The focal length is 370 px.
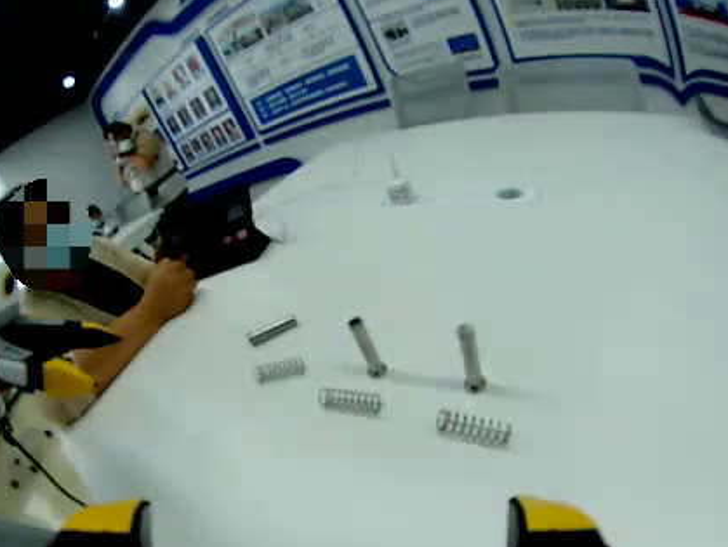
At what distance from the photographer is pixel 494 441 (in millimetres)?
209

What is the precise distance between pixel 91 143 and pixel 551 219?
16.072 feet

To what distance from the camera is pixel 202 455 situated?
0.277 metres

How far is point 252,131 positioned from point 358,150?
211.8cm

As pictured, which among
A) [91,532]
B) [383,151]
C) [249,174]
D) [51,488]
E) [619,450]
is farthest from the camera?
[249,174]

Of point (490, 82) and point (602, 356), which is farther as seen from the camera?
point (490, 82)

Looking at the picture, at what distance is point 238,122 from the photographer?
9.141 feet

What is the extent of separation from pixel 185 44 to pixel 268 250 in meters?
2.942

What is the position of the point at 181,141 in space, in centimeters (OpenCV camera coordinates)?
(-175.9, -139.1, 316.7)

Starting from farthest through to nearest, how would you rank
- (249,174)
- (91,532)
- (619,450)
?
(249,174) → (619,450) → (91,532)

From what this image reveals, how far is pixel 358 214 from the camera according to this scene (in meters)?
0.612

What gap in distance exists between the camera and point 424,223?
19.68 inches

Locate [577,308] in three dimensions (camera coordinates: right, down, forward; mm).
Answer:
(187, 23, 280)

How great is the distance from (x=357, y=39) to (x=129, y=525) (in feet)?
8.101

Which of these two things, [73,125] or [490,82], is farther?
[73,125]

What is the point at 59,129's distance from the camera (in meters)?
3.018

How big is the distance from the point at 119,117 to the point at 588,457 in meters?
4.672

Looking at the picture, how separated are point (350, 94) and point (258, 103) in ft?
2.629

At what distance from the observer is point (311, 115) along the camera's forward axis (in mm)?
2499

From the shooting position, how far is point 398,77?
6.182ft

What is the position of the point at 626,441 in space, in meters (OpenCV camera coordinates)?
(0.171, 0.096, 0.170)

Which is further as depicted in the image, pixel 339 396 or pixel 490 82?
pixel 490 82

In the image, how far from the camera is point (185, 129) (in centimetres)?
304.9
